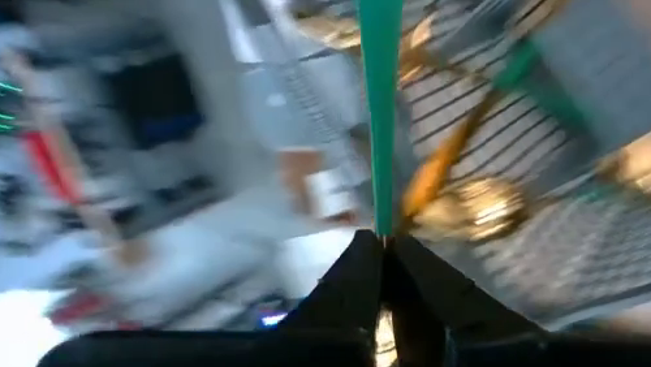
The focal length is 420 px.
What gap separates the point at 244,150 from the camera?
2689 millimetres

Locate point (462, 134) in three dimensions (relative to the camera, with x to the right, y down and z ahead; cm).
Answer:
(7.8, -2.8, 23.7)

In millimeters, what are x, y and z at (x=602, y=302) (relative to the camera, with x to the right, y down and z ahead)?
(141, 61, 207)

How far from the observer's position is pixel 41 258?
2.868m

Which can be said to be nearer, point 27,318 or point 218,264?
point 27,318

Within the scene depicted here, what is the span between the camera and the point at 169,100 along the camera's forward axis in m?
2.694

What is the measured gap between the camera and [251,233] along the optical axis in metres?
3.171

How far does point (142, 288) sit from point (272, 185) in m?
1.395

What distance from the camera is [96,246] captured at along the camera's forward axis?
3.026 m

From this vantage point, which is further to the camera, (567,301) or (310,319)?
(567,301)

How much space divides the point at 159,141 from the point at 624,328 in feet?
8.918

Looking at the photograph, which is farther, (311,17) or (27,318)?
(27,318)

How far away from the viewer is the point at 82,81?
2.698 metres

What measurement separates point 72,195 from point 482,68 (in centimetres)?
292.7

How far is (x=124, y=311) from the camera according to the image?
10.198 feet

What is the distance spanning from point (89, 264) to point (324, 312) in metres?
3.405

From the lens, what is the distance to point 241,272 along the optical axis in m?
3.524

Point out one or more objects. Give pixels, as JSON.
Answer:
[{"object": "caddy", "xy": [574, 141]}, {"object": "teal handle", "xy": [378, 211]}]
